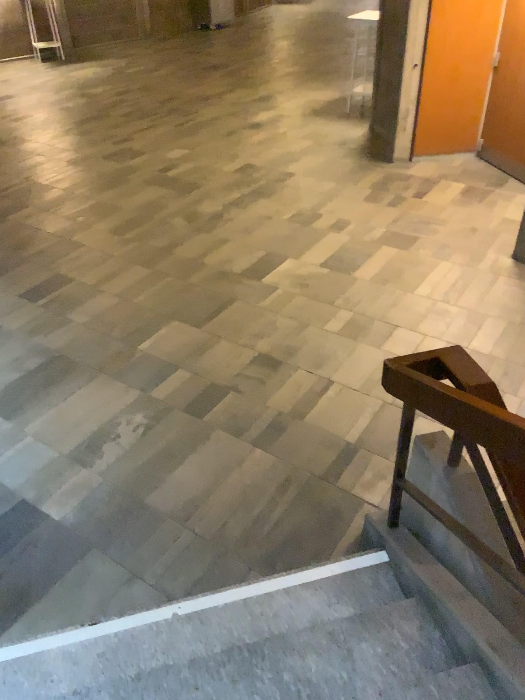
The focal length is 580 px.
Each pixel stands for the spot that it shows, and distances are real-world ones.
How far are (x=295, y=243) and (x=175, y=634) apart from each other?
3.46 metres

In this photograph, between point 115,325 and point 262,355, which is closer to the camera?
point 262,355

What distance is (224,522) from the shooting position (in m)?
2.76

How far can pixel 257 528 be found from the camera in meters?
2.73

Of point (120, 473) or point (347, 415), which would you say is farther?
point (347, 415)

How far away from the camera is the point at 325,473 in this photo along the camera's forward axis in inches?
118

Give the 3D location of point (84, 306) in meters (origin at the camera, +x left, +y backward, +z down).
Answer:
(1.31, -4.32, -0.27)

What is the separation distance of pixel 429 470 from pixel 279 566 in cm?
78

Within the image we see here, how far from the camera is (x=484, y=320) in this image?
4.04 metres

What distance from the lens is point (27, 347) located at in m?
3.92

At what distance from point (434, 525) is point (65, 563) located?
63.5 inches

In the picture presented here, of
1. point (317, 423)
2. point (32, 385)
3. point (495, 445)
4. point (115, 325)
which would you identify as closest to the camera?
point (495, 445)

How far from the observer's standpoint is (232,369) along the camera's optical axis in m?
3.68

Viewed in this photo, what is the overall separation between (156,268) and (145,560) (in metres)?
2.69

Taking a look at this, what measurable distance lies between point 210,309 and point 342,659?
272 centimetres

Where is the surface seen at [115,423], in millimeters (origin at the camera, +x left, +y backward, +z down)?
(833, -3301, 463)

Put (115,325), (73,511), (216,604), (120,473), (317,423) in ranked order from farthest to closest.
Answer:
(115,325), (317,423), (120,473), (73,511), (216,604)

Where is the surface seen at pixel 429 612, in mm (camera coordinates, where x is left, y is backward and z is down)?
(-599, -2072, 964)

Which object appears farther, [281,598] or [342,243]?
[342,243]

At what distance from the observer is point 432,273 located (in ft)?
15.0

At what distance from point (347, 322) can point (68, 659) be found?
266 cm

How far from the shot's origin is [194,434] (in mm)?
3234

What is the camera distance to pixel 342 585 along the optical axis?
7.61 ft
